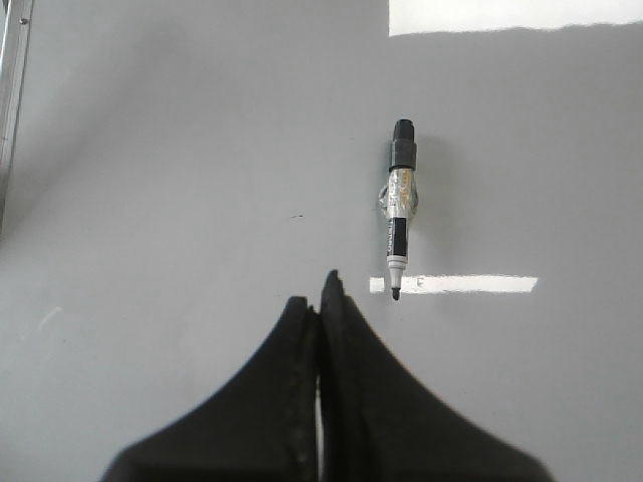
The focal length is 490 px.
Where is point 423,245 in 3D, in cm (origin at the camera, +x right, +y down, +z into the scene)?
(7.7, 2.0, 37.6)

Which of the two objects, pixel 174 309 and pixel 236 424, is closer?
pixel 236 424

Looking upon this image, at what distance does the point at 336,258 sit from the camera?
375mm

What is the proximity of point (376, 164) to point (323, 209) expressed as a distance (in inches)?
2.20

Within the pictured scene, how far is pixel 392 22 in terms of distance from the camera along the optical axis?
1.358ft

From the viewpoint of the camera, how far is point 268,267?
1.228ft

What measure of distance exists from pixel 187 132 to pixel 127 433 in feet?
0.748

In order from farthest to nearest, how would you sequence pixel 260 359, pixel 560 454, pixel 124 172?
pixel 124 172, pixel 560 454, pixel 260 359

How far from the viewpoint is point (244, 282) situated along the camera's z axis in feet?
1.221

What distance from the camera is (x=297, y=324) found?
0.107m

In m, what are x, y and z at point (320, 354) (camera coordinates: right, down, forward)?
(0.000, 0.031, 0.112)

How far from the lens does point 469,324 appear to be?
1.192ft

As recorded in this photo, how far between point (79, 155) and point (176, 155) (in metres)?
0.076

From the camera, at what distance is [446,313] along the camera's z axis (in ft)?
1.198

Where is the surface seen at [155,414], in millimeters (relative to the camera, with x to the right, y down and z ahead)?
(-119, 140, 354)

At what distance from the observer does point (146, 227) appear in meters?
0.381

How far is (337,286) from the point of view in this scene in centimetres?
12.0

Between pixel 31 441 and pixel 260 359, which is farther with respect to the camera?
pixel 31 441

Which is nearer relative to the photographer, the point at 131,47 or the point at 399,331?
the point at 399,331

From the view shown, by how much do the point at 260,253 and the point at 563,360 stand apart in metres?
0.233

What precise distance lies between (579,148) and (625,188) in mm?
45

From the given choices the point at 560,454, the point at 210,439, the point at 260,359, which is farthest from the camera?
the point at 560,454

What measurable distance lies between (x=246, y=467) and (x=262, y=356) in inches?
1.57
